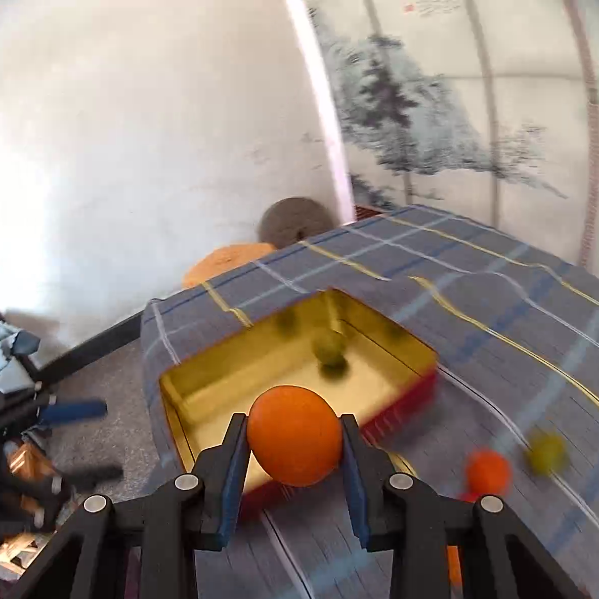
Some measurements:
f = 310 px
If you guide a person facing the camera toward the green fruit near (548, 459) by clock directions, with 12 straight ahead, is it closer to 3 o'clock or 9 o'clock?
9 o'clock
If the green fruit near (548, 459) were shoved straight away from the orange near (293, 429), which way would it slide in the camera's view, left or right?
right
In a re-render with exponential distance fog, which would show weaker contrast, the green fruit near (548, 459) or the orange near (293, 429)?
the green fruit
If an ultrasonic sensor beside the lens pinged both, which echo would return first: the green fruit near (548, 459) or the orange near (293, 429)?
the orange
